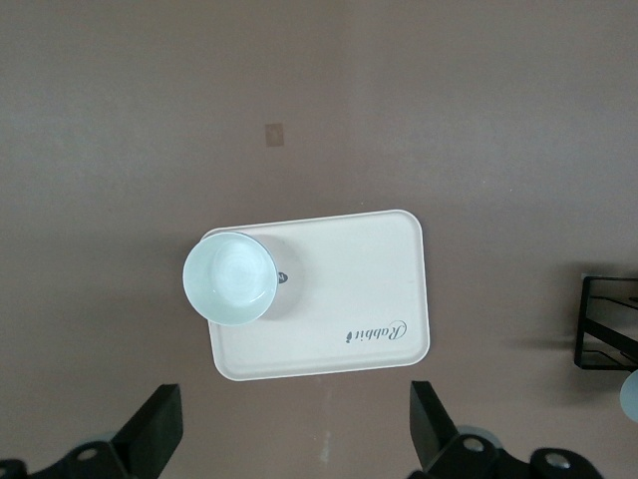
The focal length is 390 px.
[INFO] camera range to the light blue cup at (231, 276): 20.6 inches
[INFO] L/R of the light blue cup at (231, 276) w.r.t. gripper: left
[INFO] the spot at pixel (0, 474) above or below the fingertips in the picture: below
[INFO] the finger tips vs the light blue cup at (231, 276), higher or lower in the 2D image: lower
